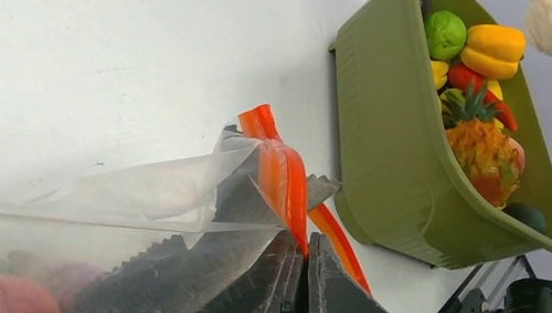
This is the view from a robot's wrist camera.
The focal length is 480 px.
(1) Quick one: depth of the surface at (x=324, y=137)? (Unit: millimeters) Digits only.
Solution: 597
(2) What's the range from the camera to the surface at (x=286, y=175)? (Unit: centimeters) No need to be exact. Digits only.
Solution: 16
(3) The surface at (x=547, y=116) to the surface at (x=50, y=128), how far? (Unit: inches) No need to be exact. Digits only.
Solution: 29
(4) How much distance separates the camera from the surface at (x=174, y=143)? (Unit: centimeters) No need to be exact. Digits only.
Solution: 45
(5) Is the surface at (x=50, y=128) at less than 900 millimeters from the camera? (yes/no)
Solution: Yes.
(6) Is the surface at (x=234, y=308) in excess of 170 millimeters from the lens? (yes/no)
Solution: No.
